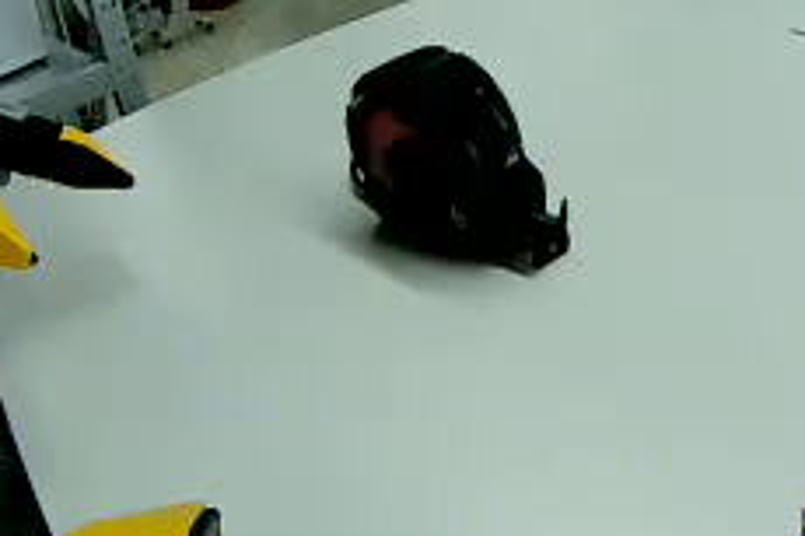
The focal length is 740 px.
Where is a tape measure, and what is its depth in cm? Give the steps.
Position in the image: (446, 155)
Endpoints: (387, 60), (493, 266)
Span in the image = sqrt((493 - 387)**2 + (266 - 60)**2) = 232 px
Actual span ~ 10.1 cm
Distance = focal length * actual span / span in the image = 740 * 10.1 / 232 = 32.2 cm
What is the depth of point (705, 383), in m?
0.237
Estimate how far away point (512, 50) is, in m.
0.598
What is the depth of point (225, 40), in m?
3.669
